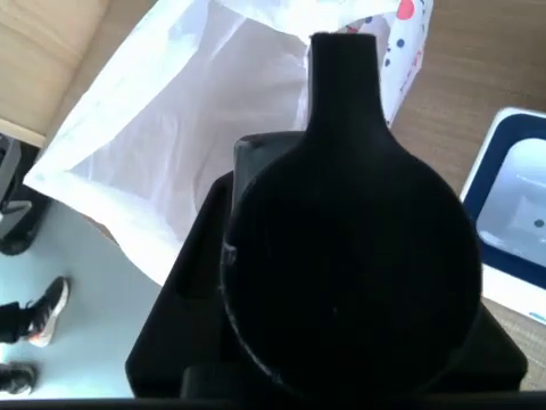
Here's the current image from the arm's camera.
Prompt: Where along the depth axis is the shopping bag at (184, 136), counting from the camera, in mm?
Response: Roughly 391 millimeters.

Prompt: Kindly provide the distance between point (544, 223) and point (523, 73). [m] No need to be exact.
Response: Roughly 0.15 meters.

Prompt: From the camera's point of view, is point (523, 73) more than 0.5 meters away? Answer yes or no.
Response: No.

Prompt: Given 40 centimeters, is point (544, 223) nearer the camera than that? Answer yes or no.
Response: Yes.

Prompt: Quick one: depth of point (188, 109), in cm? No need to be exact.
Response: Roughly 38 centimeters.

